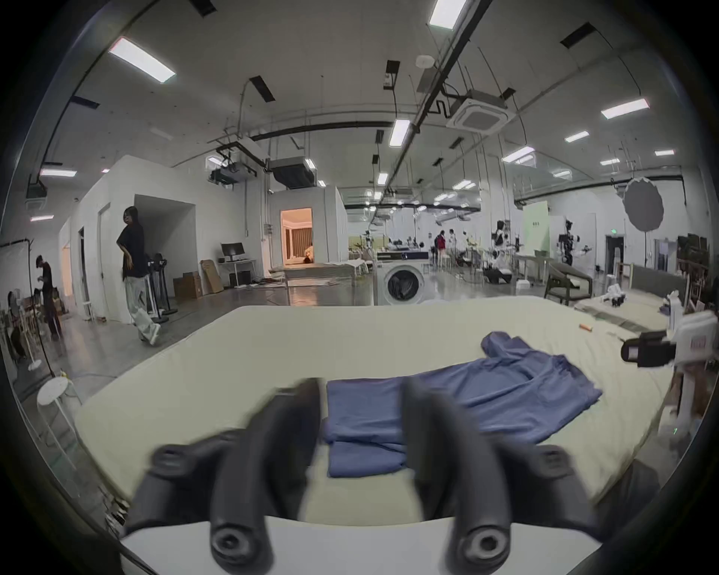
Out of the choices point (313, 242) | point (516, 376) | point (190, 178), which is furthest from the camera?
point (313, 242)

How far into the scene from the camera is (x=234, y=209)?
576.0 centimetres

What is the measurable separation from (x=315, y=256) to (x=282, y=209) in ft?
6.716

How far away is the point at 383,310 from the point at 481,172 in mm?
7996

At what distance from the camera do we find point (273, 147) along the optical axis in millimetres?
5855

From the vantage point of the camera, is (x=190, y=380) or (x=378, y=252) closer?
(x=190, y=380)

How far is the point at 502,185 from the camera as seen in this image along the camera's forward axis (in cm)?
591.4

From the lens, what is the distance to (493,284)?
14.936ft

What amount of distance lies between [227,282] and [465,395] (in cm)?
648.0

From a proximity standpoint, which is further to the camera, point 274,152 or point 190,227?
point 274,152

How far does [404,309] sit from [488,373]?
649mm

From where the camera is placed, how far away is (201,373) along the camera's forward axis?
0.473 m

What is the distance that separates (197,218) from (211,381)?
563.5 cm

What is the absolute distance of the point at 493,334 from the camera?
57.7 cm

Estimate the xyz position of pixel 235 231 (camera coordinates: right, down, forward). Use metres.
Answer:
(-3.951, -1.794, 5.859)

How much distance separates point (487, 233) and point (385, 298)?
6337 millimetres

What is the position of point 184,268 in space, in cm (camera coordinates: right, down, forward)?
(-457.9, -50.3, 427.2)

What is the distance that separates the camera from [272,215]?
667.6cm

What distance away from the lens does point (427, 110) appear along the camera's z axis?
3.090 metres

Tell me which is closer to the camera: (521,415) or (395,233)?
(521,415)

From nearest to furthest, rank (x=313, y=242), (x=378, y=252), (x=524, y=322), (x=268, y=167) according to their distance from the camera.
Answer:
(x=524, y=322) → (x=378, y=252) → (x=268, y=167) → (x=313, y=242)

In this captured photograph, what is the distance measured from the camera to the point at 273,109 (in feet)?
14.602

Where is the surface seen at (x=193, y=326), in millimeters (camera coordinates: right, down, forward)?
(-2388, 554, 2393)
